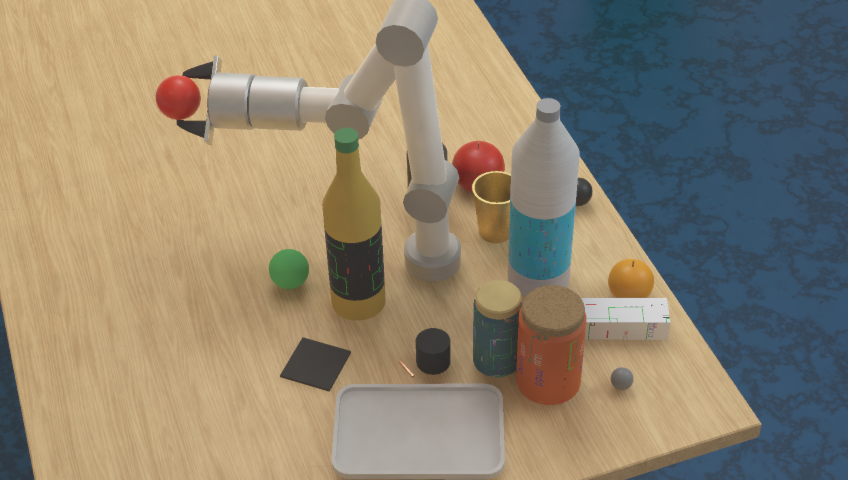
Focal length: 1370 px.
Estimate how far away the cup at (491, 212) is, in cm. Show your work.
Real size ≈ 10.1 cm
Edge pixels: (491, 172), (491, 242)
Size in the image = 242 - 172 = 70 px
Depth = focal length · real size / size in the image = 1370 · 10.1 / 70 = 197.7 cm
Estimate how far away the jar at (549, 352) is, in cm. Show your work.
Real size ≈ 16.1 cm
Edge pixels: (545, 404), (555, 285)
Size in the image = √((555 - 545)² + (404 - 285)²) = 119 px
Depth = focal length · real size / size in the image = 1370 · 16.1 / 119 = 185.4 cm
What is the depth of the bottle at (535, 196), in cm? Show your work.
Real size ≈ 8.5 cm
Edge pixels: (510, 195), (575, 200)
Size in the image = √((575 - 510)² + (200 - 195)²) = 65 px
Depth = focal length · real size / size in the image = 1370 · 8.5 / 65 = 179.2 cm
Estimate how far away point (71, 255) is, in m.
1.998
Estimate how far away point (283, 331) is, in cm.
188.4
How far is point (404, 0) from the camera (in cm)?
169.2
